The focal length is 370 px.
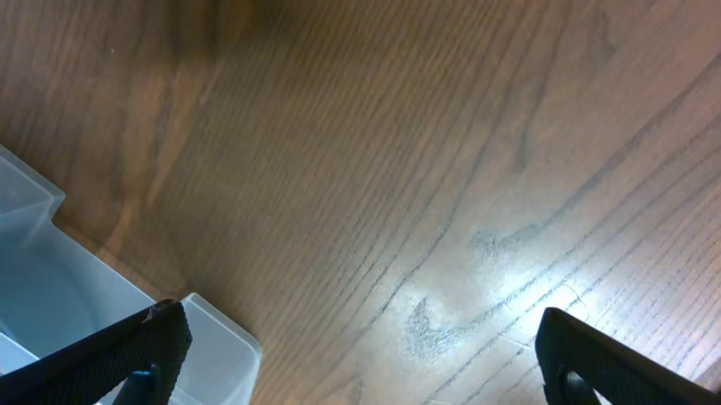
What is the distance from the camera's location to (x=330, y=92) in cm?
21.0

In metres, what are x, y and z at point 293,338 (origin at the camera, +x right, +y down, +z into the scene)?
(-0.044, 0.094, 0.249)

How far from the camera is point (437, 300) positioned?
0.776ft

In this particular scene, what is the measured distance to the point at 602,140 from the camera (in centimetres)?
20.7

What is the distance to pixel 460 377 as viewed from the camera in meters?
0.249

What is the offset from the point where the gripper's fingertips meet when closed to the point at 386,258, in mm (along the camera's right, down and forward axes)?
(19, 1, 137)

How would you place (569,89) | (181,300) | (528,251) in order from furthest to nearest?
(181,300) > (528,251) > (569,89)

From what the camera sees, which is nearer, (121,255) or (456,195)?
(456,195)

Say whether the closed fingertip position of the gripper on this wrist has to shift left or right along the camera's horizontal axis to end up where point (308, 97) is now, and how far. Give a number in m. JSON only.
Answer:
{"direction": "left", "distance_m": 0.028}

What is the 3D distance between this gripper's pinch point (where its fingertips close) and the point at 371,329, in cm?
15.8

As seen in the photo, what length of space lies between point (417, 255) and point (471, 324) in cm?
6.0

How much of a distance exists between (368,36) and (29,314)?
0.891ft

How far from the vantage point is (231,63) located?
0.687 feet

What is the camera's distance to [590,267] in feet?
0.739

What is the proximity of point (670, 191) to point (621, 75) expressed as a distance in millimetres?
75

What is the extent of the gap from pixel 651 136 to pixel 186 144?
272 mm

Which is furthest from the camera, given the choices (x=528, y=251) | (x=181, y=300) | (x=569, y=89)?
(x=181, y=300)

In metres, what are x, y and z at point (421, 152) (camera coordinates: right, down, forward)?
(0.038, -0.029, 0.215)

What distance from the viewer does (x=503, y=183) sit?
0.217 meters

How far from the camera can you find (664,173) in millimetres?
210

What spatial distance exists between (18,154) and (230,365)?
19.3 cm

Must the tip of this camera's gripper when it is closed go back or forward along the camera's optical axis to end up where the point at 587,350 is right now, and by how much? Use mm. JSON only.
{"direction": "back", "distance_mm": 20}

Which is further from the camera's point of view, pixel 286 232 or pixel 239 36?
pixel 286 232

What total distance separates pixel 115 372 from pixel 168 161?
0.180 m

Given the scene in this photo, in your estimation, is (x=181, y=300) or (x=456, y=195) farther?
(x=181, y=300)

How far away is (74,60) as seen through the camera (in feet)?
0.701

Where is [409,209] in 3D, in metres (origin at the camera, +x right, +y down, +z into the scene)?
(0.032, 0.005, 0.224)
